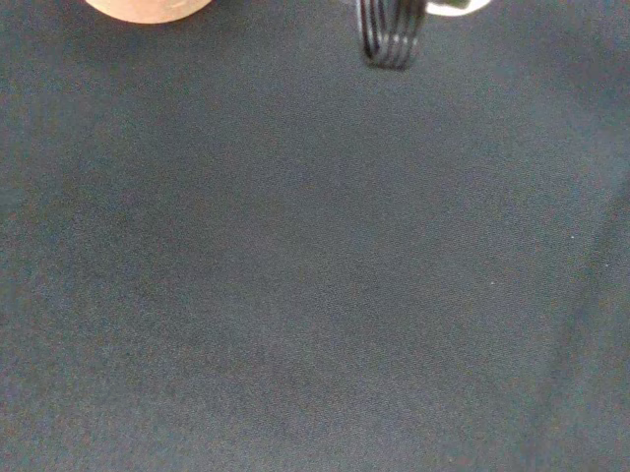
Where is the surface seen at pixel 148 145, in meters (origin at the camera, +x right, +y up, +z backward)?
(-0.073, 0.039, -0.258)

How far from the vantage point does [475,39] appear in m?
0.276

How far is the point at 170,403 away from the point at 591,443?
0.186 meters

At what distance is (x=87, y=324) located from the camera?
0.825 ft

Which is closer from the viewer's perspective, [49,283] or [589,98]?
[49,283]

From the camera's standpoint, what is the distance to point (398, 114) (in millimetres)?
270

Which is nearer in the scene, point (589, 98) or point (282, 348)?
point (282, 348)

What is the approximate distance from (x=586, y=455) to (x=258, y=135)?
0.204 m

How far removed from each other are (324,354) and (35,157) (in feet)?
0.483

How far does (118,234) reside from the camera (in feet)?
0.836

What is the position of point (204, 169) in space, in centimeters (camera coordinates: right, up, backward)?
(-4.9, 2.9, -26.0)

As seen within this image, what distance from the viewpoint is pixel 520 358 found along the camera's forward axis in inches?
10.63

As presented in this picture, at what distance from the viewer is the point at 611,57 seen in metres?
0.282

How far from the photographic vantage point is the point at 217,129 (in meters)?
0.262

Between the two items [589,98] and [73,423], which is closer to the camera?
[73,423]

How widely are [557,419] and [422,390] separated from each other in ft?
0.205

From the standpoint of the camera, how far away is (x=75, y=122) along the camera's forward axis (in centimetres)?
25.6

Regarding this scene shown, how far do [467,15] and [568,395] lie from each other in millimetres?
178

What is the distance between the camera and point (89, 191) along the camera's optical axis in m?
0.255

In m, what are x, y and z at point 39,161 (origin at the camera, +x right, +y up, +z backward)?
(-0.116, 0.031, -0.253)

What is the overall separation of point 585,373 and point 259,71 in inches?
7.81
